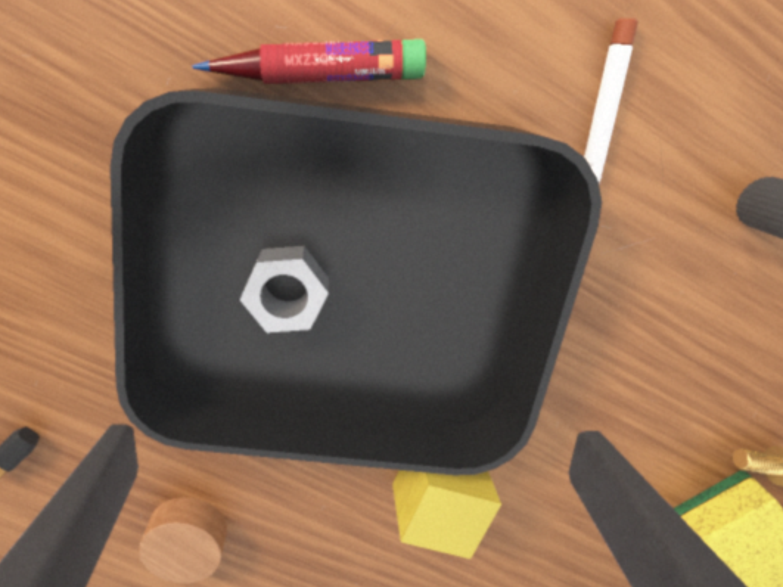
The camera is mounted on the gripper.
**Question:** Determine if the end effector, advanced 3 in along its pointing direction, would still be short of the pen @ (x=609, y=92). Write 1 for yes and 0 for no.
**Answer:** 1

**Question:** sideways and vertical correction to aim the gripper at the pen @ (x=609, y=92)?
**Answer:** 4.9 in right / 3.0 in up.

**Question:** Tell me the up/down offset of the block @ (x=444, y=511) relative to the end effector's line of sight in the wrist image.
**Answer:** 5.5 in down.

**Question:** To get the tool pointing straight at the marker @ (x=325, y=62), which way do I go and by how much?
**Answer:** 0.3 in left / 3.5 in up.

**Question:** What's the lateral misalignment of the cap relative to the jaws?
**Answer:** 8.1 in right.

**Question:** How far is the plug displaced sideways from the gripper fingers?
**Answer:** 7.7 in left.

